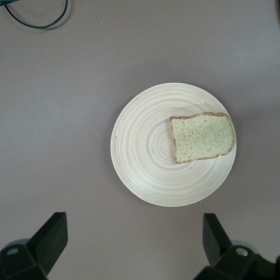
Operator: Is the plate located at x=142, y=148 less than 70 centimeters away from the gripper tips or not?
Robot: Yes
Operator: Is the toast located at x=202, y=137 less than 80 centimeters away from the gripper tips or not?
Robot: Yes
